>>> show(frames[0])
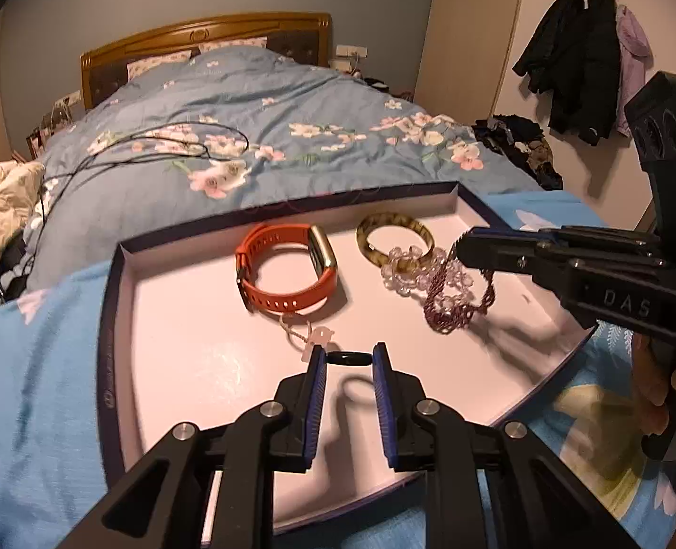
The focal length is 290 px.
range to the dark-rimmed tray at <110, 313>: 12.9cm
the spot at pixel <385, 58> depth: 189.2cm
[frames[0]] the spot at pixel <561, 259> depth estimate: 9.7cm
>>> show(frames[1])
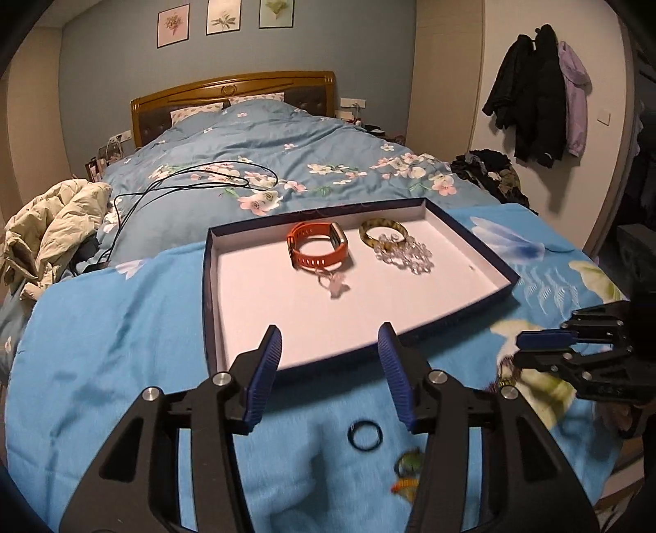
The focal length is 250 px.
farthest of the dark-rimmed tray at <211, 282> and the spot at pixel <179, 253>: the spot at pixel <179, 253>
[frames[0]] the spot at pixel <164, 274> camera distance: 18.3cm
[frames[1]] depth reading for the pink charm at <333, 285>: 23.3cm
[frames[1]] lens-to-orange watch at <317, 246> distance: 28.8cm
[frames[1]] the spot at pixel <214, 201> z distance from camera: 47.9cm
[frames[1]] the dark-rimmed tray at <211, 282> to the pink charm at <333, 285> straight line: 11.3cm
